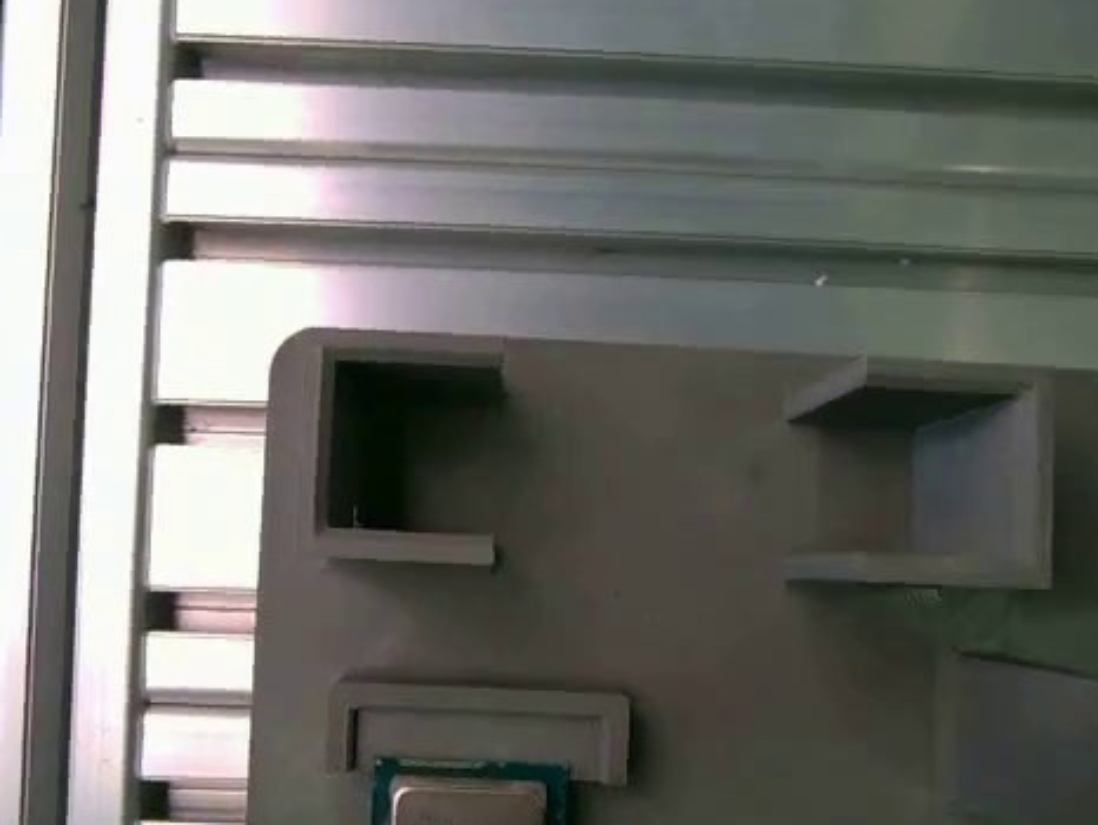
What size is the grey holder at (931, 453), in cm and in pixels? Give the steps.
True span ≈ 3.7 cm
Opposite edges: (915, 582), (921, 365)
Apparent span = √((921 − 915)² + (582 − 365)²) = 217 px
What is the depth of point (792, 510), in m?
0.194
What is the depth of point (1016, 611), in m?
0.194
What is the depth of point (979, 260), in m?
0.204
